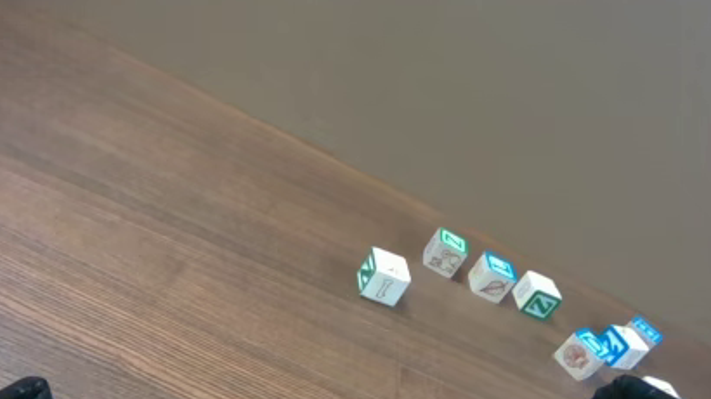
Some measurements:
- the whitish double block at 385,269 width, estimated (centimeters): 3.7
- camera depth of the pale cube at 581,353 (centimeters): 47.6
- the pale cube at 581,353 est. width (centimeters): 3.8
